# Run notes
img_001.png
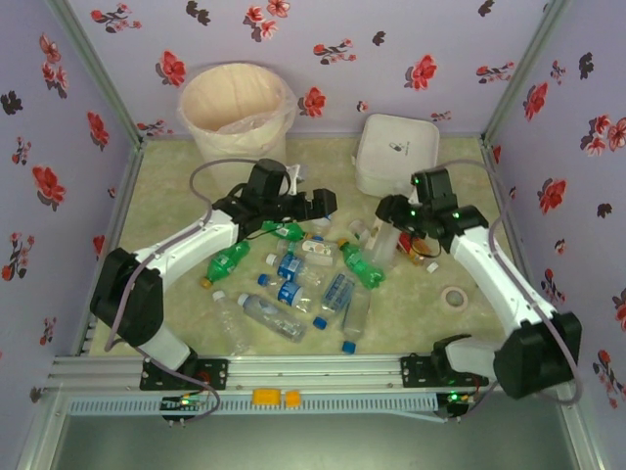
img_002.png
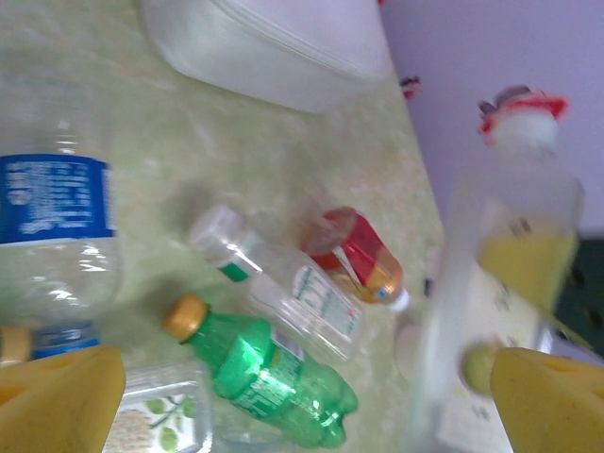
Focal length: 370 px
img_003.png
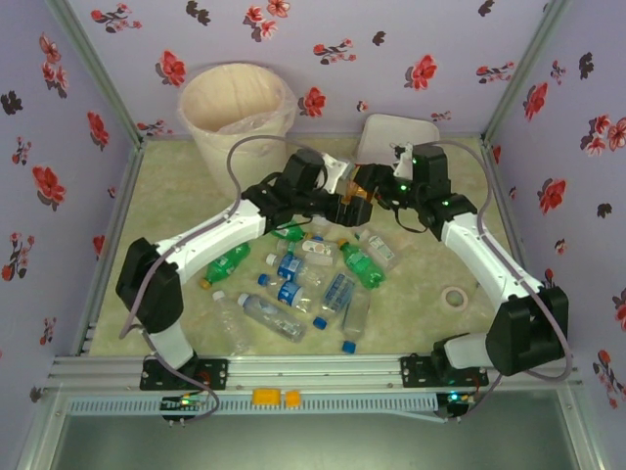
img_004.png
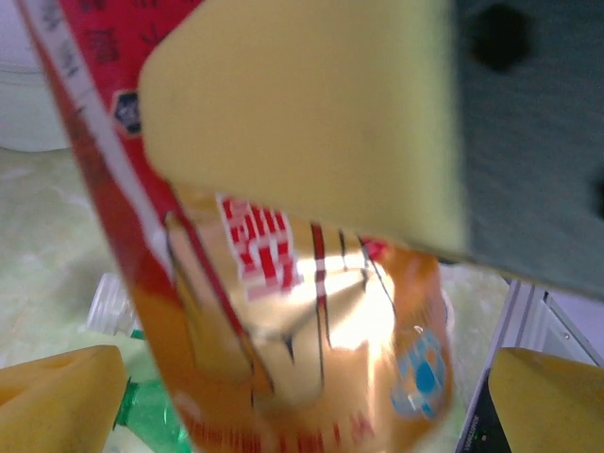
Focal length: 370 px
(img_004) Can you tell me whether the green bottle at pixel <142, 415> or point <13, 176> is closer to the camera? The green bottle at pixel <142, 415> is closer to the camera.
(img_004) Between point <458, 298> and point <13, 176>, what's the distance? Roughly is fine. Straight line: 493 mm.
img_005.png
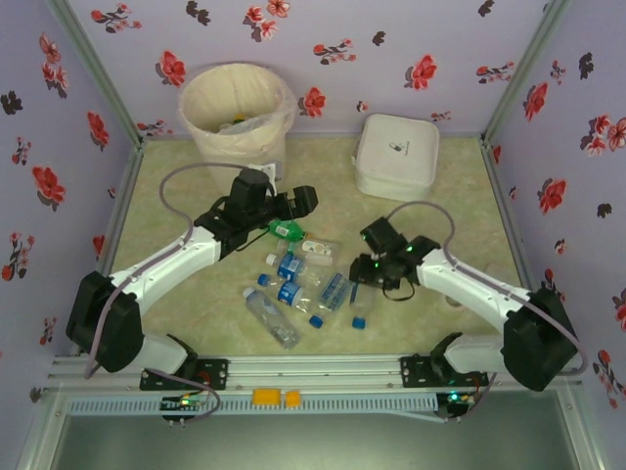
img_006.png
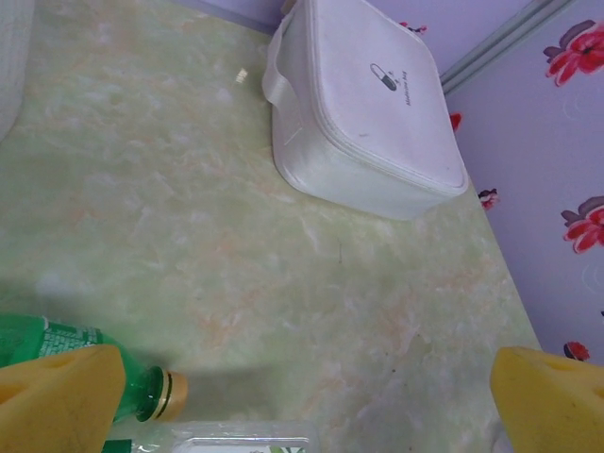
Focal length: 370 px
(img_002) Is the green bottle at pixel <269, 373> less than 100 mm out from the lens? No
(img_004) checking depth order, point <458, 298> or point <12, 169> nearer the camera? Point <12, 169> is nearer.
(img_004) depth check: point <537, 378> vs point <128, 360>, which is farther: Point <128, 360> is farther.
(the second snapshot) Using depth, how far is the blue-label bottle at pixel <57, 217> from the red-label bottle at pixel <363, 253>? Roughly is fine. I'd say 243 mm.
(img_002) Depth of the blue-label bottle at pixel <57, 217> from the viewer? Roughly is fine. Its depth is about 176 mm.
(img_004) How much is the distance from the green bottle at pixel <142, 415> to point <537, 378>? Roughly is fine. About 233 mm.
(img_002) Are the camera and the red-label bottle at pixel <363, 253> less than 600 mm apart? Yes
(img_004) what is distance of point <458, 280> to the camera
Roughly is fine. Looks like 505 mm.
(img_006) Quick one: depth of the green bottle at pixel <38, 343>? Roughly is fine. I'd say 180 mm.
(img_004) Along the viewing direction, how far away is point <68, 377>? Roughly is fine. About 72 mm.
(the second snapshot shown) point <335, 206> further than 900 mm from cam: No
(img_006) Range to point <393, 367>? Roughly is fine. That's 384 mm.
